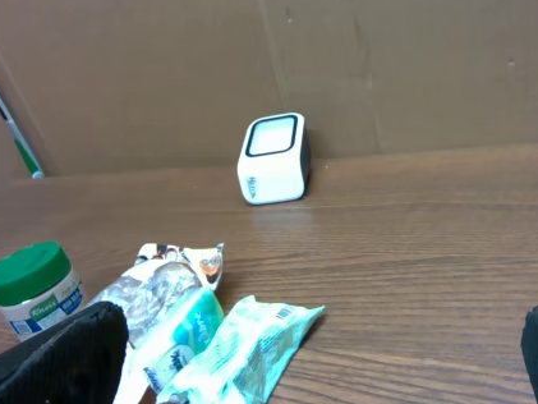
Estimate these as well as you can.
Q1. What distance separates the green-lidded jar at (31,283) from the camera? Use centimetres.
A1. The green-lidded jar at (31,283) sits about 36.4 cm away.

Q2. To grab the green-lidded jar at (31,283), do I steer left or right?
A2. Looks like left.

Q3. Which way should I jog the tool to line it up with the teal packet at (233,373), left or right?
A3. Left, no doubt.

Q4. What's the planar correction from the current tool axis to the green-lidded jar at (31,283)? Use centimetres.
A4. To center the green-lidded jar at (31,283) on the tool axis, the gripper moves 26.4 cm left and 17.0 cm down.

